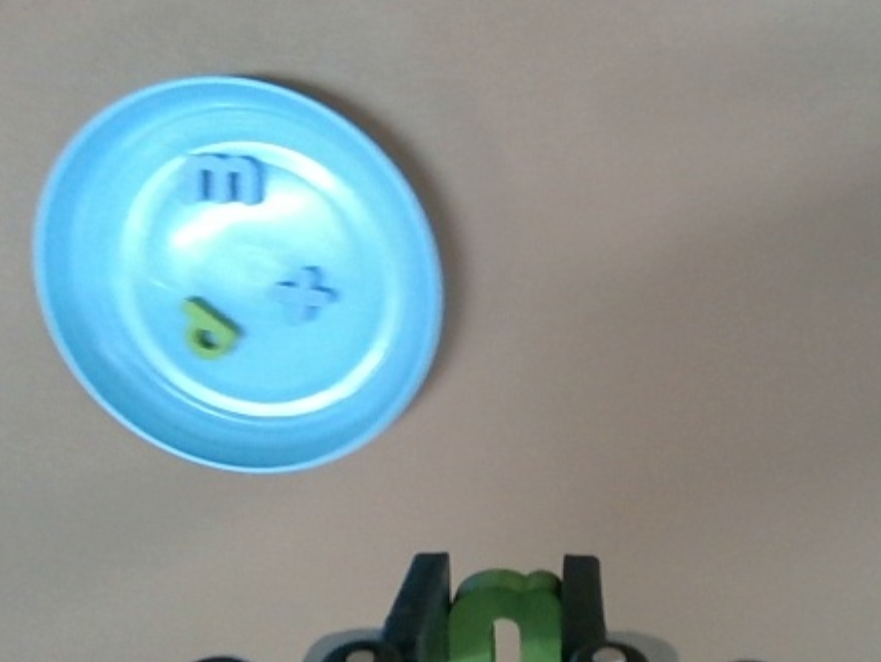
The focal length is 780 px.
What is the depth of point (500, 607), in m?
0.150
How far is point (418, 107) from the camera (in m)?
0.379
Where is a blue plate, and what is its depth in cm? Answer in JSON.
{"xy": [240, 285], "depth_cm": 40.2}
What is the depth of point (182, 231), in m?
0.394
